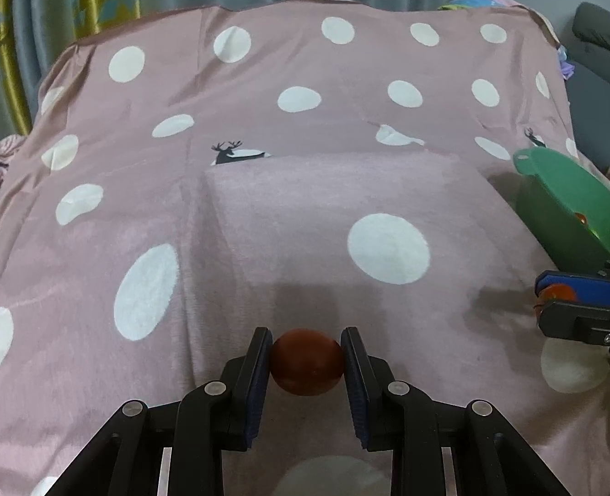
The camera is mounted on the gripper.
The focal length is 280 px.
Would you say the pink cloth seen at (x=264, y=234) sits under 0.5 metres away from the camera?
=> Yep.
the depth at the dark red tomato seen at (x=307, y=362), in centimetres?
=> Depth: 10.1 centimetres.
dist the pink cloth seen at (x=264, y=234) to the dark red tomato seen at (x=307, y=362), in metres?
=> Estimated: 0.136 metres.
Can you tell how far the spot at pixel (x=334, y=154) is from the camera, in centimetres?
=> 26.0 centimetres, roughly.
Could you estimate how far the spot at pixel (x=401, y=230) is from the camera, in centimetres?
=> 23.2 centimetres, roughly.
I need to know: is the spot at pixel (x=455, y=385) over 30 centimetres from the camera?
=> Nope.
